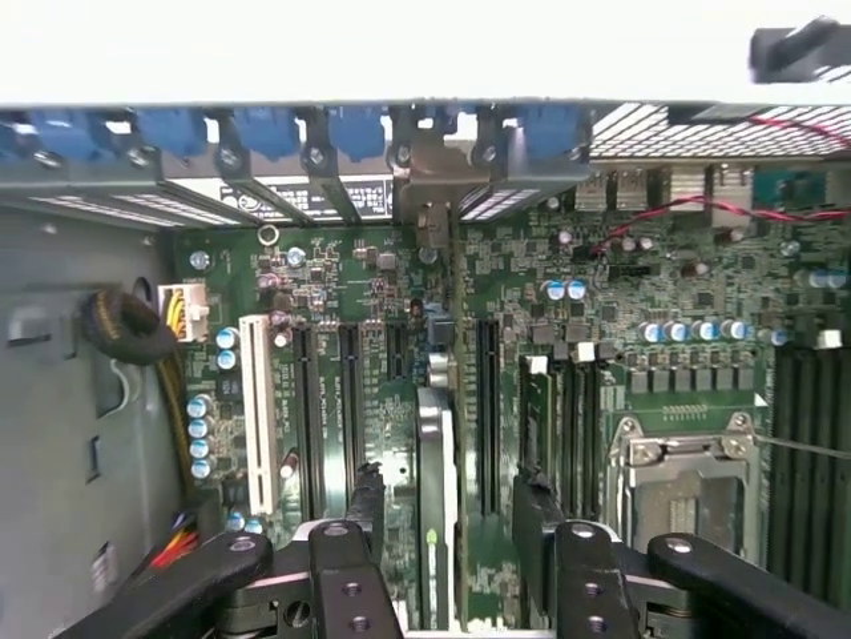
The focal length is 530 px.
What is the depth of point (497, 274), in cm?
23.7
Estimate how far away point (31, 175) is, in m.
0.12
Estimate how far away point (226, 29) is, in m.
0.08
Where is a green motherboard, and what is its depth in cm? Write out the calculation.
Pixel: (592, 360)
Opposite edges: (208, 441), (774, 391)
Apparent span = √((774 - 208)² + (441 - 391)²) = 568 px
Real span ≈ 26.7 cm
Depth = focal length × real span / apparent span = 530 × 26.7 / 568 = 24.9 cm
